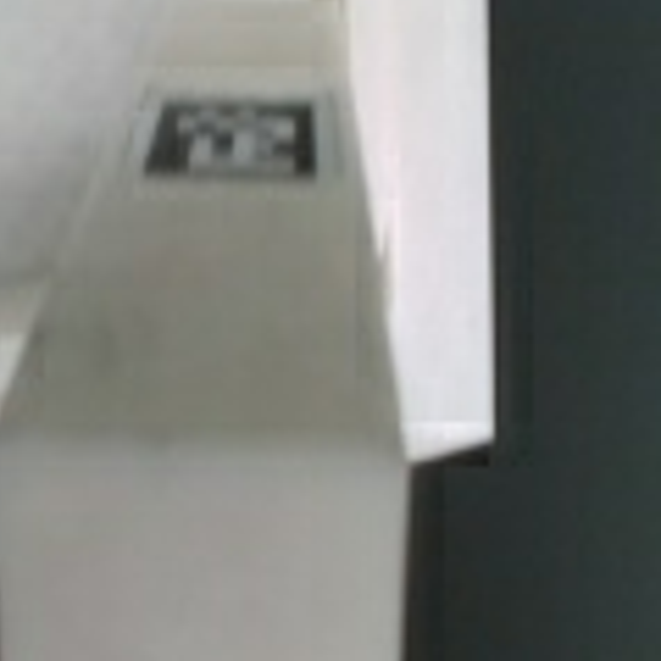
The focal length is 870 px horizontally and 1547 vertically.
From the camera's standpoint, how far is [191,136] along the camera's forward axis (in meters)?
0.109

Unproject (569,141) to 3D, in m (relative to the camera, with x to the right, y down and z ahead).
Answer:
(0.056, -0.025, 0.218)

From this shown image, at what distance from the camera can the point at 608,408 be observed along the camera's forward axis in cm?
23.1

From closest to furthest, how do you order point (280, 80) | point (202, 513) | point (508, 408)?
1. point (202, 513)
2. point (280, 80)
3. point (508, 408)

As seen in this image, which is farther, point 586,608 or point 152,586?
point 586,608

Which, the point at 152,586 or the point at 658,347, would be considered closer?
the point at 152,586

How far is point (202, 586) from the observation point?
0.211ft

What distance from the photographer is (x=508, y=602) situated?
238mm

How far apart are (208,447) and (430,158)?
5.01 inches

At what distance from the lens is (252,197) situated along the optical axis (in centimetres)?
9.6

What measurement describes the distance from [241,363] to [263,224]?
21 mm

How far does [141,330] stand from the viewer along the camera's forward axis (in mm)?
74

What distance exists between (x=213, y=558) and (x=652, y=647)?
20.7cm

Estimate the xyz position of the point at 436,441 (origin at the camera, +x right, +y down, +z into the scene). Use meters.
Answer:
(0.023, 0.014, 0.195)

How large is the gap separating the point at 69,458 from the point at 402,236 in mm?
130

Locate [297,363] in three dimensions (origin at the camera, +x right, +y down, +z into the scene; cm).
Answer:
(-0.3, 0.2, 7.1)

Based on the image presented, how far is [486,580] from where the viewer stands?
0.236m

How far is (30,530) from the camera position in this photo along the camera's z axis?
63mm

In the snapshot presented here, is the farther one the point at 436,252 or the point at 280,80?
the point at 436,252

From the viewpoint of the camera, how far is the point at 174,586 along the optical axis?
0.211 ft

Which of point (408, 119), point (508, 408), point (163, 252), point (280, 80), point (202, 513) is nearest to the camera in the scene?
point (202, 513)

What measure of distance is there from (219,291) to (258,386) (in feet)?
0.042
